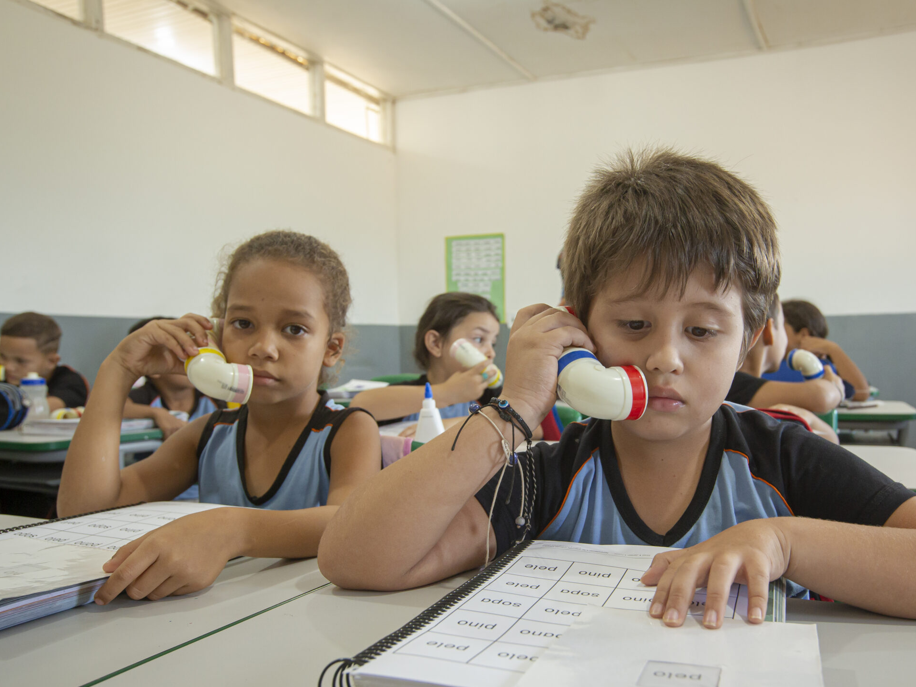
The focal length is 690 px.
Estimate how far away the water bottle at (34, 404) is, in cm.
253.7
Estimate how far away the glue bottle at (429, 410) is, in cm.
157.7
